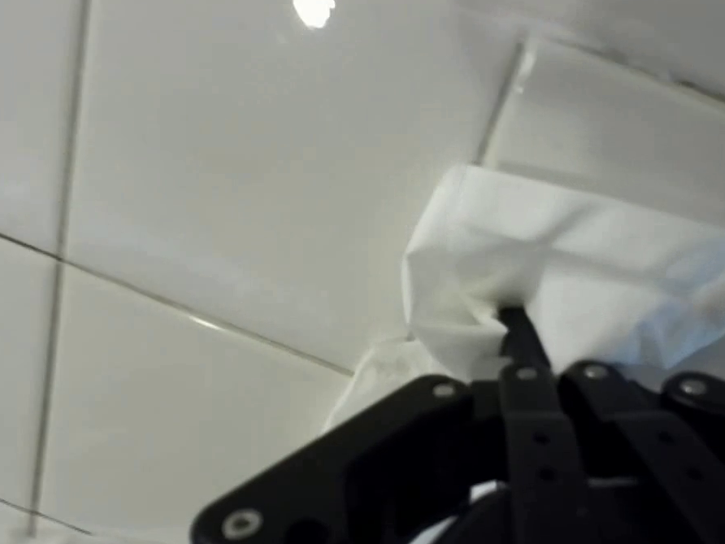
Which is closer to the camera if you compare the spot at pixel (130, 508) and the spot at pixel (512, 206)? spot at pixel (512, 206)
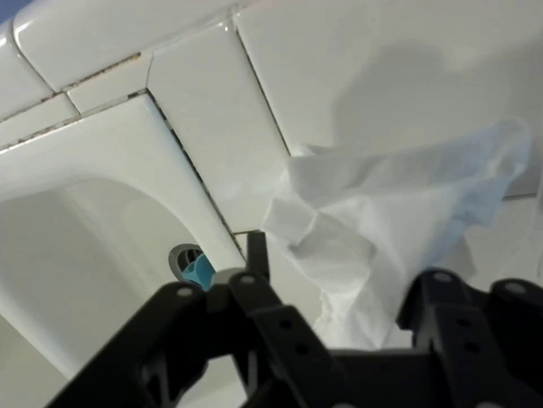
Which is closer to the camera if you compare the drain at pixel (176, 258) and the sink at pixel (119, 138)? sink
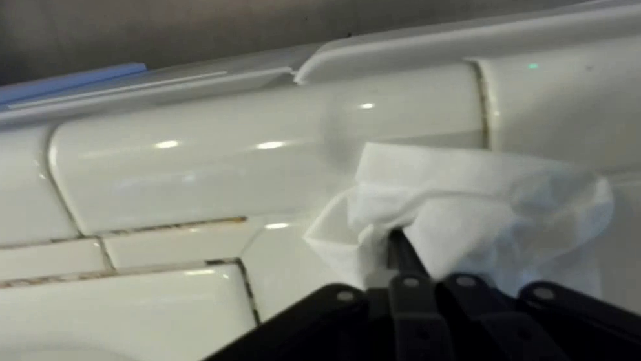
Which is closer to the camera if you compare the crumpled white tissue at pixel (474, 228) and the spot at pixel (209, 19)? crumpled white tissue at pixel (474, 228)
